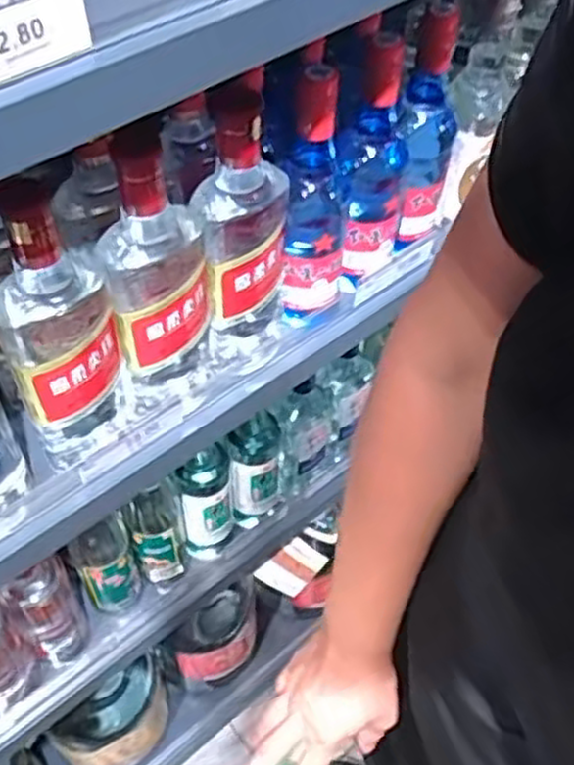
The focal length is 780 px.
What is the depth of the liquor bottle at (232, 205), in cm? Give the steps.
Edges: (248, 84), (222, 364)
Physical span ≈ 21.9 cm
Span in pixels = √((248 − 222)² + (364 − 84)²) = 281 px
Distance from the camera = focal length × physical span / span in pixels = 780 × 21.9 / 281 = 60.8 cm
